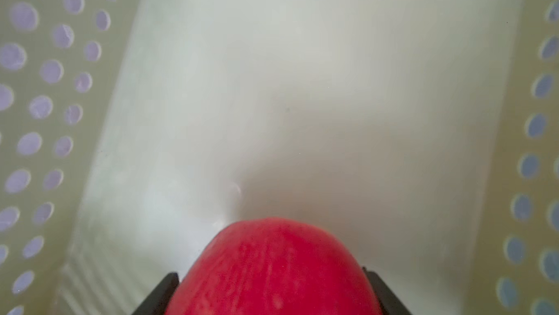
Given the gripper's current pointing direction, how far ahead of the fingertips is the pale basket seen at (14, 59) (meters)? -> 0.039 m
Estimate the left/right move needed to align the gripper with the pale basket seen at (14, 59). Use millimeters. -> left by 97 mm
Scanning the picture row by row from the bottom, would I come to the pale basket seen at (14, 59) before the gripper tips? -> no
